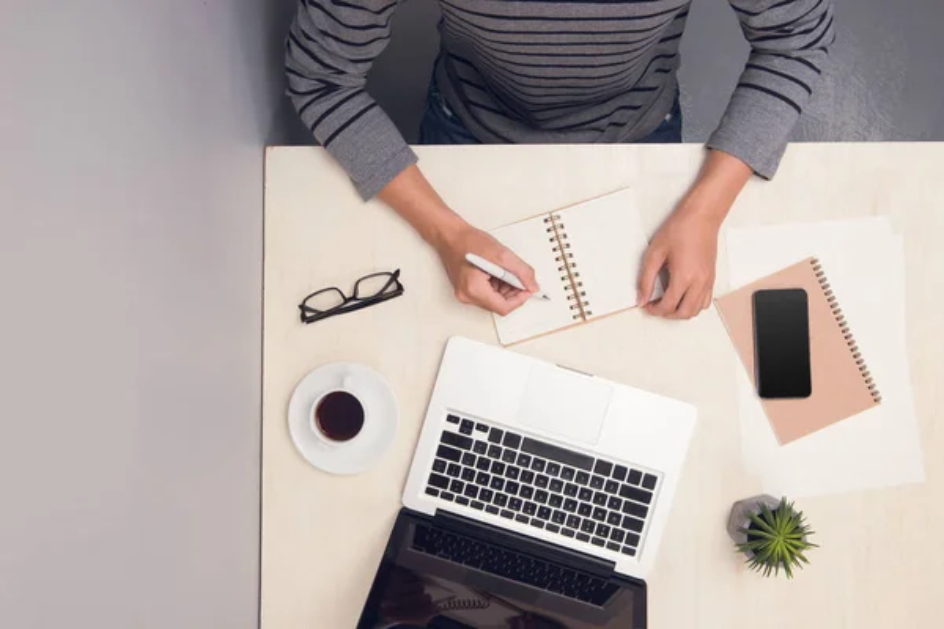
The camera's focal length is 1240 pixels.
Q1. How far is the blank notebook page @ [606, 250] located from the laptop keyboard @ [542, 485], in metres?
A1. ~0.31 meters.

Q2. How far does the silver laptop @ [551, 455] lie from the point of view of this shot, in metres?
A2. ~1.56 meters.

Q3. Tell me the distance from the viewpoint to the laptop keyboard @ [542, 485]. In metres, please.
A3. ~1.56 meters.

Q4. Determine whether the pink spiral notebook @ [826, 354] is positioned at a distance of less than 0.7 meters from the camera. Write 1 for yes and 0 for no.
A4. 0

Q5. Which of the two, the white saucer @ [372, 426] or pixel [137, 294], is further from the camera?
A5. The white saucer @ [372, 426].

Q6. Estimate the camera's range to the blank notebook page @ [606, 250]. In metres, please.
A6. ~1.59 meters.

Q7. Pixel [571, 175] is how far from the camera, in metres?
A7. ~1.61 meters.

